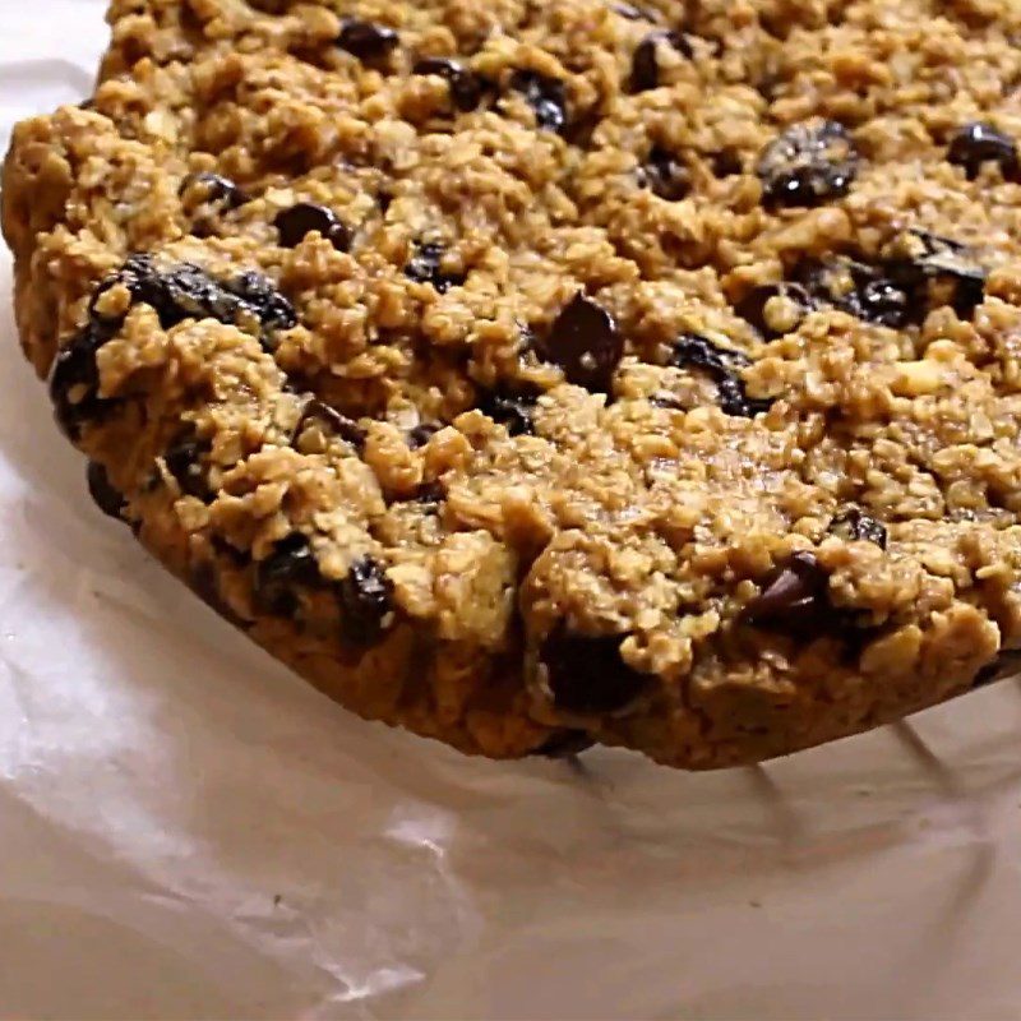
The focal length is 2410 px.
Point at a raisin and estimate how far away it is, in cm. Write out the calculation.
Position in the image: (859, 291)
Opposite edges: (797, 268), (916, 312)
Size in the image = sqrt((916 - 797)**2 + (312 - 268)**2) = 127 px
Real size ~ 1.3 cm
Distance = focal length * real size / size in the image = 2410 * 1.3 / 127 = 24.7 cm
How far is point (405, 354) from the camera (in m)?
0.24
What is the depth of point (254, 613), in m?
0.22
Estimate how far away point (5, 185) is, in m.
0.25
